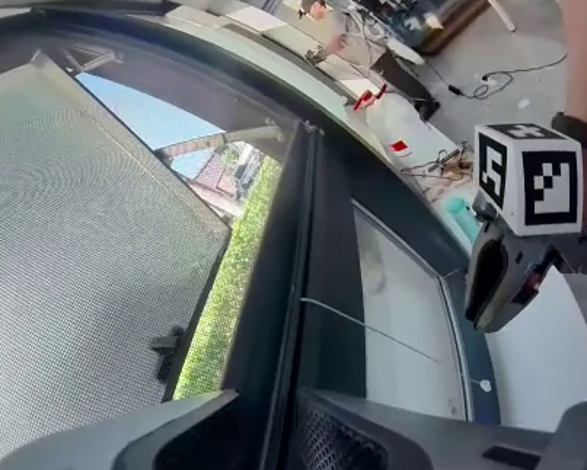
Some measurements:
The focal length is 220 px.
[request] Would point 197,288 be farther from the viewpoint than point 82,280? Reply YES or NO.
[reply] YES
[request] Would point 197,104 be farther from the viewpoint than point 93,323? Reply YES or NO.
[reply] YES
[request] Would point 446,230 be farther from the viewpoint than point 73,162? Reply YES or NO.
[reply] YES
